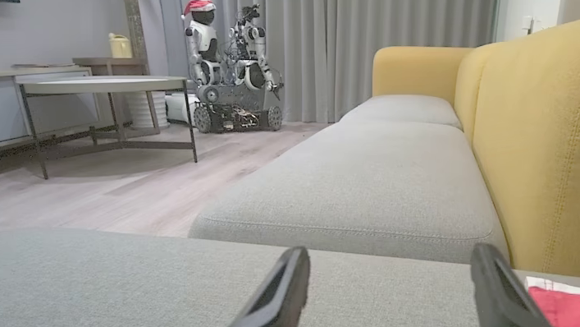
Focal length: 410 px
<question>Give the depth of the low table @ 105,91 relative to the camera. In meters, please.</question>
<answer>2.22 m.</answer>
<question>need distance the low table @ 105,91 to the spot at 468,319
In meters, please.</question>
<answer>2.21 m.</answer>
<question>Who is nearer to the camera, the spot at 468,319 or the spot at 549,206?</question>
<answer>The spot at 468,319.</answer>
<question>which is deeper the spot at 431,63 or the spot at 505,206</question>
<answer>The spot at 431,63.</answer>
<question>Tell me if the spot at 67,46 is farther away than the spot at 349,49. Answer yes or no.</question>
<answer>No.</answer>
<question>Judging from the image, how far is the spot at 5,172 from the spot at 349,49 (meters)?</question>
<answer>2.64 m.</answer>
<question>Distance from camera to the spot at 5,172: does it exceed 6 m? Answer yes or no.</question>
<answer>No.</answer>
